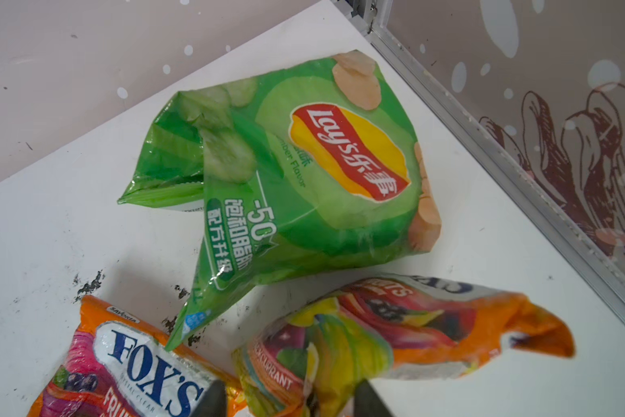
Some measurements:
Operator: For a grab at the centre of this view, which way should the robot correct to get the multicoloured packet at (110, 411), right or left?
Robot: left
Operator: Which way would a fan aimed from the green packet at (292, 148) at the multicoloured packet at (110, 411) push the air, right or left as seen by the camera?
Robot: left
